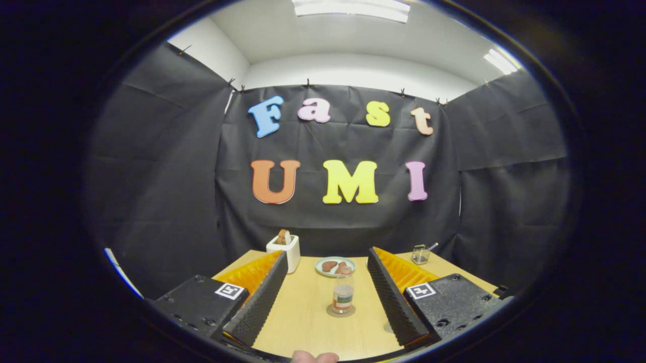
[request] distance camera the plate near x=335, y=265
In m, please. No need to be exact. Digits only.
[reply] 0.75
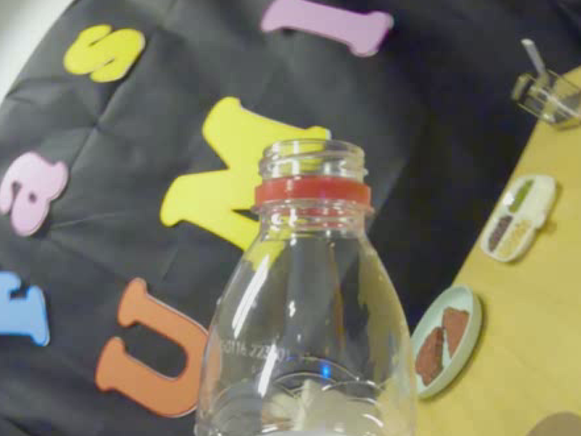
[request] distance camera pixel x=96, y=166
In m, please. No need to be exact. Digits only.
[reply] 1.04
